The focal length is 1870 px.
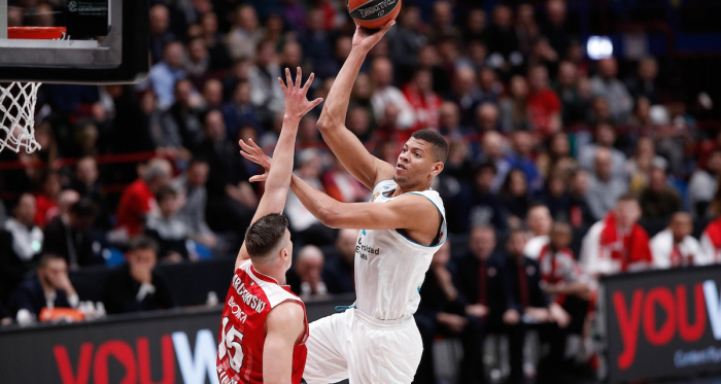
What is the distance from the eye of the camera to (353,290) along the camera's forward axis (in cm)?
1706

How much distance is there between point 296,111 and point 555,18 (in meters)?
20.8

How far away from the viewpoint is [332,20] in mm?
26543

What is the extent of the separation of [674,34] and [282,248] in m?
26.3

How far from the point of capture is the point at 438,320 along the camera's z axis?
17.2 meters

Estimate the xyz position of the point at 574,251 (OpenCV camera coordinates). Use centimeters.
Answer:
(243, 68, 2128)

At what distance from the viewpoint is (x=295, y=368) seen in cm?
889

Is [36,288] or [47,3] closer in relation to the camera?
[47,3]

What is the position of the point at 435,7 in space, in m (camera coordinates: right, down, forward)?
(1.12, -2.77, 28.13)

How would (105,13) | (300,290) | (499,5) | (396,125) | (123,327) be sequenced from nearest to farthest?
(105,13) < (123,327) < (300,290) < (396,125) < (499,5)

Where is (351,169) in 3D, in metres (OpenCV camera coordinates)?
(-0.05, -0.13, 10.89)

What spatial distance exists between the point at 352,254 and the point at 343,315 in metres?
6.50

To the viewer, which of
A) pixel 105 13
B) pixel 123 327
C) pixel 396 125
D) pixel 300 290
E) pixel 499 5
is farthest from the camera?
pixel 499 5

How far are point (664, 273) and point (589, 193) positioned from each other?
511 centimetres

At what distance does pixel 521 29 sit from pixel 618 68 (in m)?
2.33

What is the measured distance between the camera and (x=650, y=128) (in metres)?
26.6

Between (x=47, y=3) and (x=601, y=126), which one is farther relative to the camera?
(x=601, y=126)

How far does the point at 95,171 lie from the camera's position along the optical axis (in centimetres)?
1806

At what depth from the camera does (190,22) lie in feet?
78.9

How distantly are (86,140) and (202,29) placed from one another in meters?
4.74

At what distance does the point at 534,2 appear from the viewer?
32924mm

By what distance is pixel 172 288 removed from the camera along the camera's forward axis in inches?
667

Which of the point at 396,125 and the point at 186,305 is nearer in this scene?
the point at 186,305
